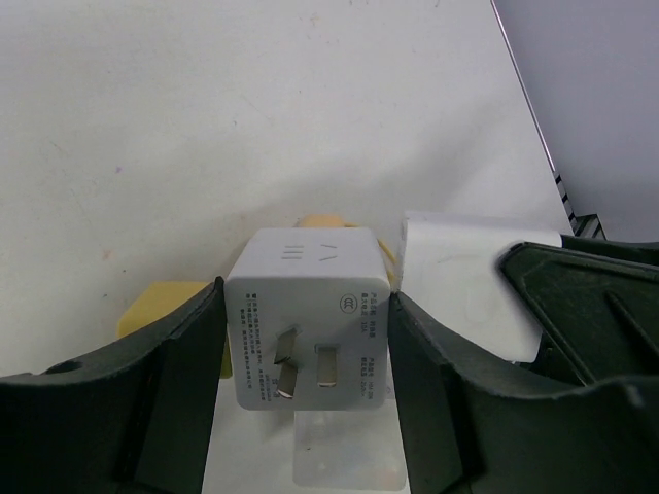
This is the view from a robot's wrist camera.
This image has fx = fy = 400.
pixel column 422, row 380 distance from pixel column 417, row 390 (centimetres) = 0.7
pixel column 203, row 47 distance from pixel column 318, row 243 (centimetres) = 14.7
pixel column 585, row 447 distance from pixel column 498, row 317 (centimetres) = 10.8
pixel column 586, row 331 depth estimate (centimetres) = 13.5
